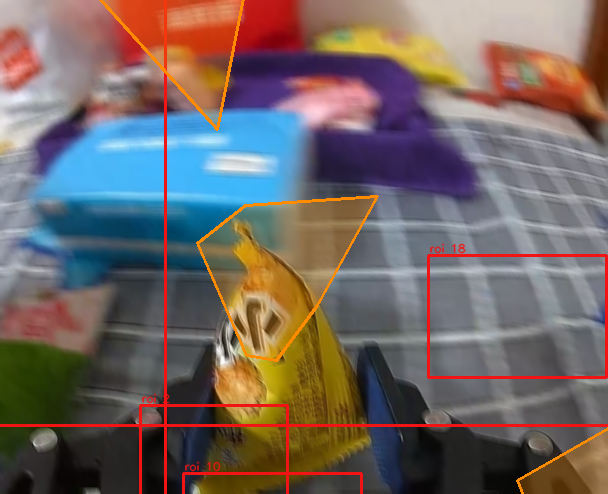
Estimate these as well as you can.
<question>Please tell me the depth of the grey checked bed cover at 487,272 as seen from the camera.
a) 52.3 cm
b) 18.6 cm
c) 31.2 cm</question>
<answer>b)</answer>
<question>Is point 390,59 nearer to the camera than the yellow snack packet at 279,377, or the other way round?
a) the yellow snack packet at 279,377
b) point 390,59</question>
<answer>a)</answer>
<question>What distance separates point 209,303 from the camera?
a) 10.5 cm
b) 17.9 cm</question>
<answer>b)</answer>
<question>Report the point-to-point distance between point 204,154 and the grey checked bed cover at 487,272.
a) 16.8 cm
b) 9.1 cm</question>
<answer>a)</answer>
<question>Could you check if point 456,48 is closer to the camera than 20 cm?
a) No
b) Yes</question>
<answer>a)</answer>
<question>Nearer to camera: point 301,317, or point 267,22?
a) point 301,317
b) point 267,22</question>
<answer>a)</answer>
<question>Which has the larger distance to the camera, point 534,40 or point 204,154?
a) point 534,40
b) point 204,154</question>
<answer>a)</answer>
